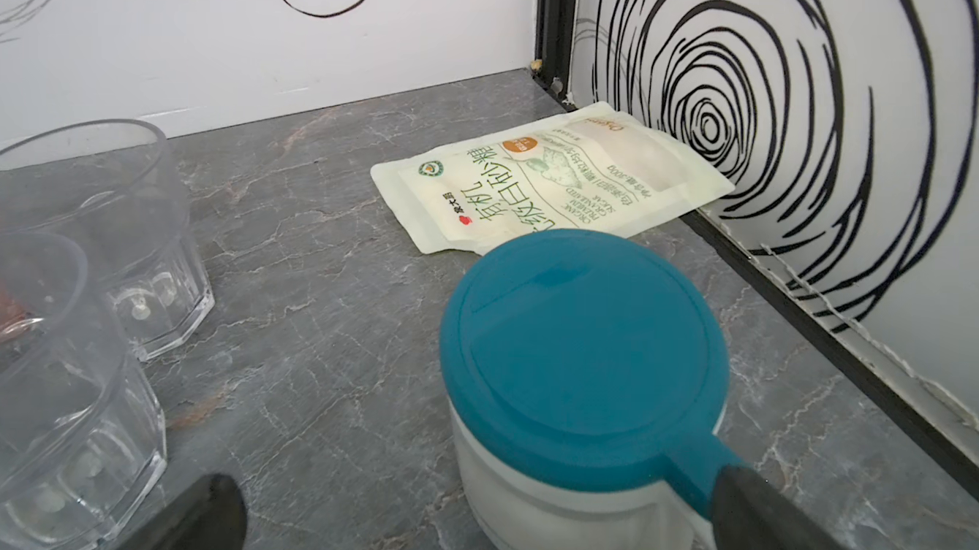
<question>If the image were displayed upside down on a monitor, which of the pouch or the jar lid would a viewer see further up the screen?</question>
<answer>the jar lid</answer>
<question>Would the camera flash's light be stronger by the time it reached the jar lid than at the pouch?</question>
<answer>yes</answer>
<question>In standard image coordinates, where y grows downward, which of the pouch or the jar lid has the larger y value?</question>
<answer>the jar lid</answer>
<question>Suppose someone insists the pouch is not closer to the camera than the jar lid. Are they right or wrong?</question>
<answer>right</answer>
